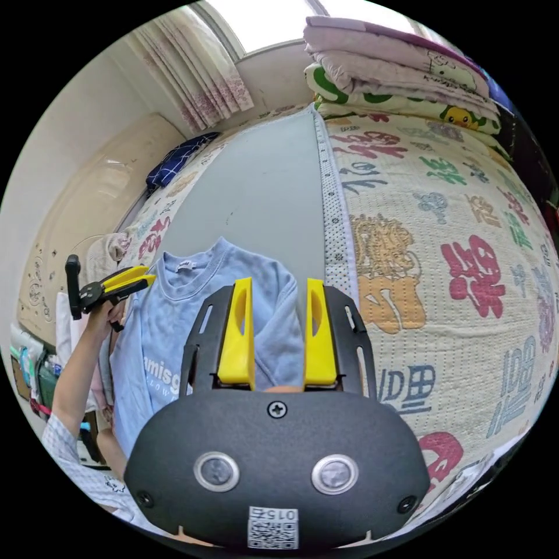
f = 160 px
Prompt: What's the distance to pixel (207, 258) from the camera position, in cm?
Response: Estimated at 32.8 centimetres.

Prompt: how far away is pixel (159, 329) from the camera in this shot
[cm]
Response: 31.1 centimetres.

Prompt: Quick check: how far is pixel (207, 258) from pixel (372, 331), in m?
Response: Best guess: 0.329 metres.

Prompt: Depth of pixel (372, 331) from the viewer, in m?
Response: Roughly 0.194 metres.

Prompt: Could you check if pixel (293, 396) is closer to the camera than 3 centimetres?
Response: Nope

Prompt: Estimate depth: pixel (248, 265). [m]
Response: Around 0.274 metres.

